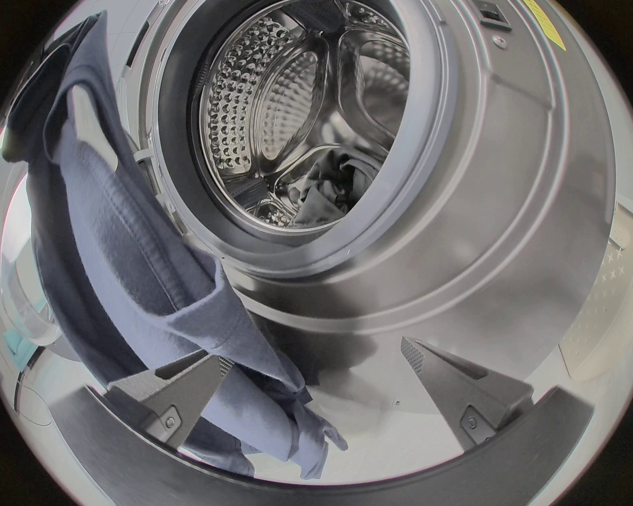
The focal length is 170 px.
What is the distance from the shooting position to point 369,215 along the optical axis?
99 mm

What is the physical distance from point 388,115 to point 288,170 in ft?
0.897

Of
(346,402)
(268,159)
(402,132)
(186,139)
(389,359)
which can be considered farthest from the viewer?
(268,159)

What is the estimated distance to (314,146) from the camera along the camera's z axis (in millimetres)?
359

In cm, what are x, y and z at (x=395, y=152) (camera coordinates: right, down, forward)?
(4.1, -5.2, 7.7)

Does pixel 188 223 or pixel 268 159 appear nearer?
pixel 188 223

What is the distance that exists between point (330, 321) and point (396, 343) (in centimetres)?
6.6

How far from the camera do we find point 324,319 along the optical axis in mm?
166

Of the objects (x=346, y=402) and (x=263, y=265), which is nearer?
(x=263, y=265)

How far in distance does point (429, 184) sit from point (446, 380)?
0.313ft

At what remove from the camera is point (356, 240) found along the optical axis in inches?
4.35

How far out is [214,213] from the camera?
0.737ft

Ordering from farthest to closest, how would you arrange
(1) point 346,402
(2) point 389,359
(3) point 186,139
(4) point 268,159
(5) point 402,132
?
(4) point 268,159 > (1) point 346,402 > (3) point 186,139 > (2) point 389,359 > (5) point 402,132

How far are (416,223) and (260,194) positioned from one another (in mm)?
433

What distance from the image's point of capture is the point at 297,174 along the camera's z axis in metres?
0.423

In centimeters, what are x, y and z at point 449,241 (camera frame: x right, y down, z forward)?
(7.8, -0.6, 8.5)

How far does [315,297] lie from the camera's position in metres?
0.158

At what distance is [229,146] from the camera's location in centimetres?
36.1

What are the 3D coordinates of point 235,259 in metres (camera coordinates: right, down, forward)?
(-0.095, 0.009, 0.188)

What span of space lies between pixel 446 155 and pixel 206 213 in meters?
0.265

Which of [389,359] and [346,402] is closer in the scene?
[389,359]

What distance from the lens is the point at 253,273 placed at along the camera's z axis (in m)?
0.183

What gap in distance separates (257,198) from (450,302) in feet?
1.491
